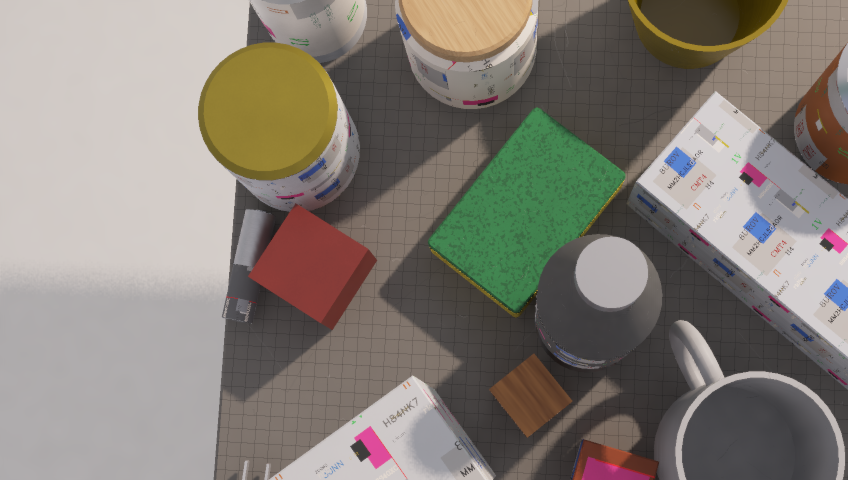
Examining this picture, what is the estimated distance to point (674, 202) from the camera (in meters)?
0.75

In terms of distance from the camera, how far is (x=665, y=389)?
803 mm

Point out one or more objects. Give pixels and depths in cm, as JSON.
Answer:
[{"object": "bottle", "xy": [596, 302], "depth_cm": 58.3}, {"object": "sponge", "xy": [525, 210], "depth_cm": 79.1}]

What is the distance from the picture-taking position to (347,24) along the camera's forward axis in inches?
31.73

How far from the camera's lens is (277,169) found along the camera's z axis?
2.377ft

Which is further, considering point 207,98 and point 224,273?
point 224,273

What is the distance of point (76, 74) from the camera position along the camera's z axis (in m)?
1.77

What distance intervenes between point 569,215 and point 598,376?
0.10 metres

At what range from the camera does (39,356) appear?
67.87 inches

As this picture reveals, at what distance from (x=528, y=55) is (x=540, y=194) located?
0.08 m

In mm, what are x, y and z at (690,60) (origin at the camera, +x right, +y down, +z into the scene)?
(150, -101, 787)

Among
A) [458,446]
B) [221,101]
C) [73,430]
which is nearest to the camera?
[458,446]

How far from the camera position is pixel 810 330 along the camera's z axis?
2.423ft

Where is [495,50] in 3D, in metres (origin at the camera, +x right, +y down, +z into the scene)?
(0.037, -0.099, 0.730)

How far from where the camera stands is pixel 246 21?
1768mm

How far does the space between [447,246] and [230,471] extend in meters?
0.18

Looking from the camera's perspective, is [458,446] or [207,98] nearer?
[458,446]

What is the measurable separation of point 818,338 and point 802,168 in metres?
0.09
